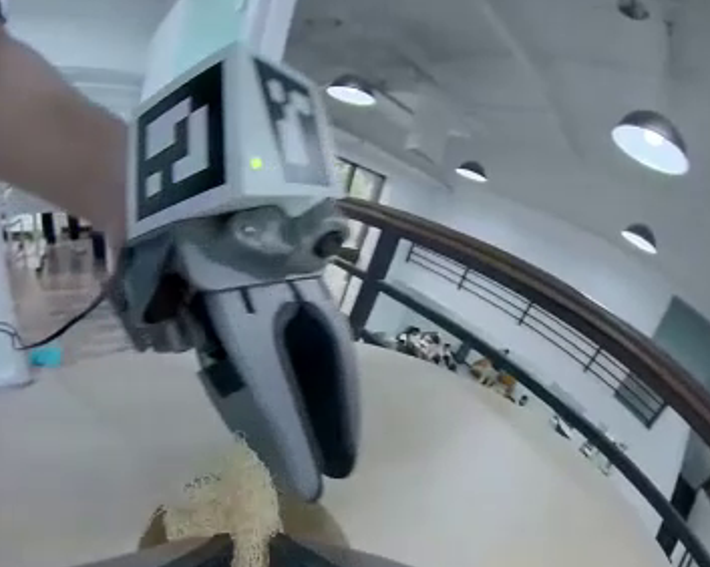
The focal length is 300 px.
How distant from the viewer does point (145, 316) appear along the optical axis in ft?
0.397

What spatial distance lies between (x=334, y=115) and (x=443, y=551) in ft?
12.413

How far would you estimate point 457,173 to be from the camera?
179.05 inches

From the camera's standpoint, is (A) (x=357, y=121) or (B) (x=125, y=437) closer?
(B) (x=125, y=437)

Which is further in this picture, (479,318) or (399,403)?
(479,318)

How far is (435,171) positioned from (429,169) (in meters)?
0.098

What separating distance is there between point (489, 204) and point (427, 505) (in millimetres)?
4845

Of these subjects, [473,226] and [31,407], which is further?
[473,226]

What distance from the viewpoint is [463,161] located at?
13.946 ft

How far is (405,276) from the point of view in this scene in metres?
5.616

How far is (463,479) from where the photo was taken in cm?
28.8

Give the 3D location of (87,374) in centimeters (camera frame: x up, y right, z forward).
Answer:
(-7.9, -27.4, 22.3)

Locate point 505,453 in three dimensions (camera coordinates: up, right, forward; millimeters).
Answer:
(-206, 214, 364)

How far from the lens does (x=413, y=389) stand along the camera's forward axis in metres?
0.431

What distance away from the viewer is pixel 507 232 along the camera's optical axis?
4373mm

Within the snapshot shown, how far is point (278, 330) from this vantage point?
0.428 feet

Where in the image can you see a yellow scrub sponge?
(222,509)

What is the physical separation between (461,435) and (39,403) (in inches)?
19.12
